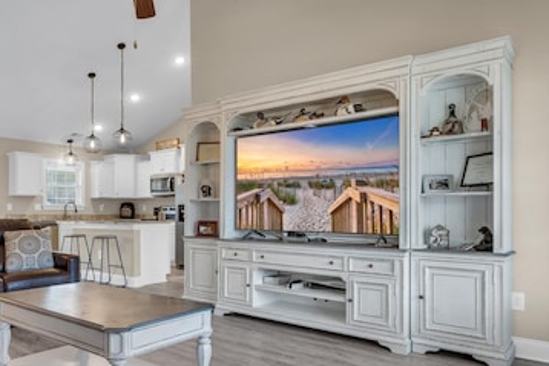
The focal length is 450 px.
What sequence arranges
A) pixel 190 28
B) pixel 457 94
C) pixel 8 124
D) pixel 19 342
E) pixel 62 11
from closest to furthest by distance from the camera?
pixel 19 342 < pixel 457 94 < pixel 62 11 < pixel 190 28 < pixel 8 124

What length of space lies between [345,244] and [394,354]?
1015mm

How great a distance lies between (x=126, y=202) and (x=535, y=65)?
7.57 metres

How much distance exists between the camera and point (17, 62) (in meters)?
5.45

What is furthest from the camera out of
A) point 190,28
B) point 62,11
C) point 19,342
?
point 190,28

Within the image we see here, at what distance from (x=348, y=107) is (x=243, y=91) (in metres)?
1.35

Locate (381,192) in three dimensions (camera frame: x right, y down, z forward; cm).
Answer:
(84, 9, 389)

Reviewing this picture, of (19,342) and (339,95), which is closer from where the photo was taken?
(19,342)

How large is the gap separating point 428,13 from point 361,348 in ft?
8.99

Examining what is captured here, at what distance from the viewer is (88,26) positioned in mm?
5168

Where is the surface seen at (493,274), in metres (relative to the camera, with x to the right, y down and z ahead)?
(1.43, 0.63, 3.28)

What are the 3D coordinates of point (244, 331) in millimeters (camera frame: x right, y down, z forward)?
(-277, 1313, 3902)

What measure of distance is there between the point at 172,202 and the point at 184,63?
3.03 meters

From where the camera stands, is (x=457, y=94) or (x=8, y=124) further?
(x=8, y=124)

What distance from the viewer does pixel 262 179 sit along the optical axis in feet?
14.9

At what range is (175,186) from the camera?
27.0 ft

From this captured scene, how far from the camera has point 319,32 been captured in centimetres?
455

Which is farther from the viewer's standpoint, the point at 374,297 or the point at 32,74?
the point at 32,74

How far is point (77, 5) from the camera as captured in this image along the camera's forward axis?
4.75 meters

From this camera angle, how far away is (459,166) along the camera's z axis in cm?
382

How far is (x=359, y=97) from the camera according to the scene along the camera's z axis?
4.31 metres

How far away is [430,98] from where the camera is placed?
3.97 meters

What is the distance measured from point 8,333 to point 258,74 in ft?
11.4
